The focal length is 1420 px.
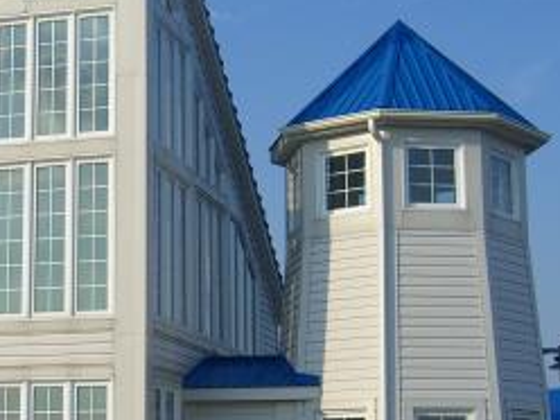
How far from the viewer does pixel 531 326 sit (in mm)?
23170

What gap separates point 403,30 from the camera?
2491 centimetres

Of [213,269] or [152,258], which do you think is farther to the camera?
[213,269]

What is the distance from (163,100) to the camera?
2300 cm

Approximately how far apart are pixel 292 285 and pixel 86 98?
4.69 m

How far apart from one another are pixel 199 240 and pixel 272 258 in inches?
285

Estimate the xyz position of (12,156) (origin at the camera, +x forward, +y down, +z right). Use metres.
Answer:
(22.01, -0.84, -4.18)

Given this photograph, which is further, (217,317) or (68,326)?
(217,317)

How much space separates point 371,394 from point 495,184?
4.02m

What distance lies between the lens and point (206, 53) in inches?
1026

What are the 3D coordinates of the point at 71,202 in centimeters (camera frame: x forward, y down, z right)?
(2161, -12, -319)

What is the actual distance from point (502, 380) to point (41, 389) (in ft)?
23.0

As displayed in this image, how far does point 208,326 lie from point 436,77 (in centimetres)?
580

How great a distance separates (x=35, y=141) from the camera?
72.1ft

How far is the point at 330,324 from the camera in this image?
73.7 feet

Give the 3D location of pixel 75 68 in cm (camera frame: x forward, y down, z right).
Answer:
(2208, -221, -319)

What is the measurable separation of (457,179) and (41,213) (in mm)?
6507

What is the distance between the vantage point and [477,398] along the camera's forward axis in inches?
857

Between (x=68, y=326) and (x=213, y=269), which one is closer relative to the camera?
(x=68, y=326)

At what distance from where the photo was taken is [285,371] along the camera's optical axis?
2244 cm

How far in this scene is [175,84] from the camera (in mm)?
23826
